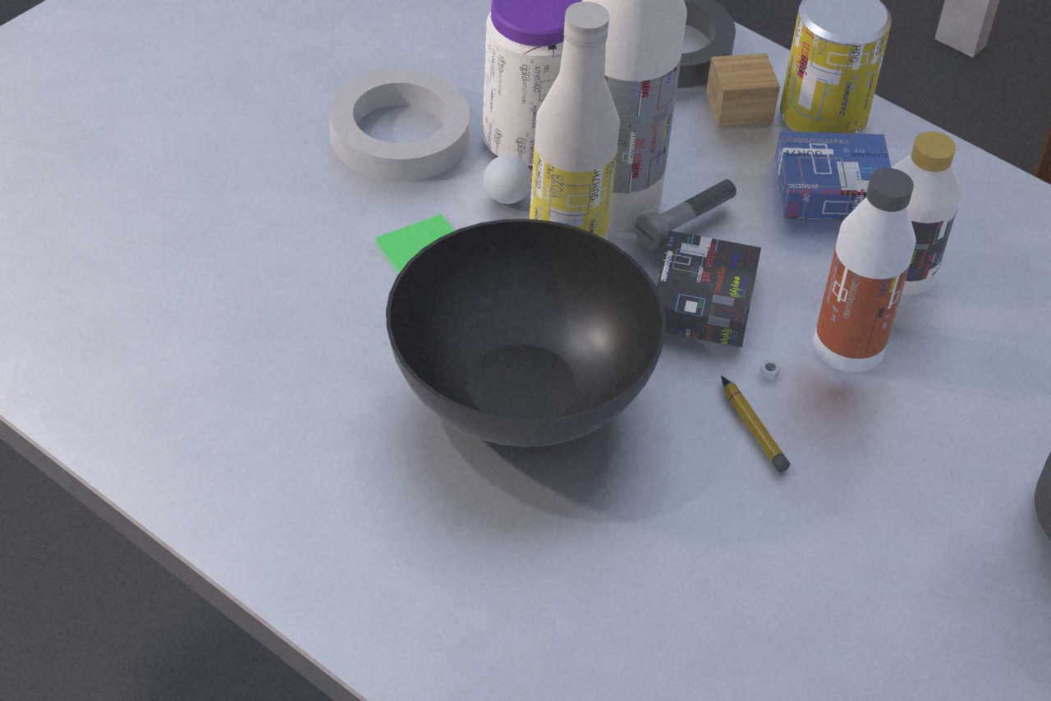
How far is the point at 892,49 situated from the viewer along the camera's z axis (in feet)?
9.408

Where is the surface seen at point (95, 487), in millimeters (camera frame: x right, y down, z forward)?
(-291, 93, 1232)

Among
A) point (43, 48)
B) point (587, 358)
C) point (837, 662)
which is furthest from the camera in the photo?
point (43, 48)

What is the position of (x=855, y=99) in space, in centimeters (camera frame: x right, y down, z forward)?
(26.7, -20.3, 147.4)

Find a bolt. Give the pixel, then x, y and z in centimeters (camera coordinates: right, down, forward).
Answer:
(660, 225), at (10.3, -9.6, 139.3)

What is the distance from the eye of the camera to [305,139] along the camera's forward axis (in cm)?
148.2

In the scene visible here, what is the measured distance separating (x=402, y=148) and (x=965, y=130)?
1.515 metres

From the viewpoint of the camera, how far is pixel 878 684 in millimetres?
1155

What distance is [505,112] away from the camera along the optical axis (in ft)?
4.699

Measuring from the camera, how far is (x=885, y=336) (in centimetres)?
131.8

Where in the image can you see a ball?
[507, 179]

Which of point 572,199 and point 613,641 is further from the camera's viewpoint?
point 572,199

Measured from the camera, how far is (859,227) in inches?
49.24

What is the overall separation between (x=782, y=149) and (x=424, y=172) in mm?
288

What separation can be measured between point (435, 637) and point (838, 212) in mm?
506

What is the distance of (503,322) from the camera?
1340mm

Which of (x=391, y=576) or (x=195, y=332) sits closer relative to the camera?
(x=391, y=576)

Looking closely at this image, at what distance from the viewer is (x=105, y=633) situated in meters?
2.070

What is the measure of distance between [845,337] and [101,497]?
535mm
